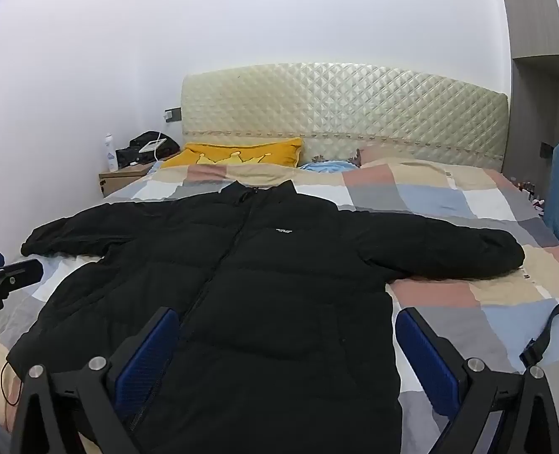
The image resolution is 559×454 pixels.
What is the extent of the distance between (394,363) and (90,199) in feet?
5.337

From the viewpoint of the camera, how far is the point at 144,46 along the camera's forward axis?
4.016 ft

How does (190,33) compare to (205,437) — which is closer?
(205,437)

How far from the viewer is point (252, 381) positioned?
0.235m

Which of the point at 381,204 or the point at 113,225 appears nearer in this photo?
the point at 113,225

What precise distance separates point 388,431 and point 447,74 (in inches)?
56.06

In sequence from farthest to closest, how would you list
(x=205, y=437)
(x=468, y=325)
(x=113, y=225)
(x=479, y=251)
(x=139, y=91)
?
1. (x=139, y=91)
2. (x=113, y=225)
3. (x=479, y=251)
4. (x=468, y=325)
5. (x=205, y=437)

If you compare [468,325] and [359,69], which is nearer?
[468,325]

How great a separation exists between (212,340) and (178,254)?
230 millimetres

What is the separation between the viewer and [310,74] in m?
1.061

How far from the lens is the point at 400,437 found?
169mm

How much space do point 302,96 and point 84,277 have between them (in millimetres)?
1131

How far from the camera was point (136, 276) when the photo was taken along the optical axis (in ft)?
1.312

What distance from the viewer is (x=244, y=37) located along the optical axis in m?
1.098

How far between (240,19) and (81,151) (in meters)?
1.146

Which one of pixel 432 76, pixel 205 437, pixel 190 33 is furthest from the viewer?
pixel 190 33

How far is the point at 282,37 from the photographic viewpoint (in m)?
1.058

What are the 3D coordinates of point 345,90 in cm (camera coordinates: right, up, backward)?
(30.4, 63.8, -104.9)

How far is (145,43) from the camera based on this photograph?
3.971ft

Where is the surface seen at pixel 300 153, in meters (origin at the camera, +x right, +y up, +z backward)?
(0.103, 0.362, -1.222)

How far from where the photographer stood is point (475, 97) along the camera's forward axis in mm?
843

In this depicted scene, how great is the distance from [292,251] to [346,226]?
0.506ft

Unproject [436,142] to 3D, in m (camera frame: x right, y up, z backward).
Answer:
(0.736, 0.405, -1.005)
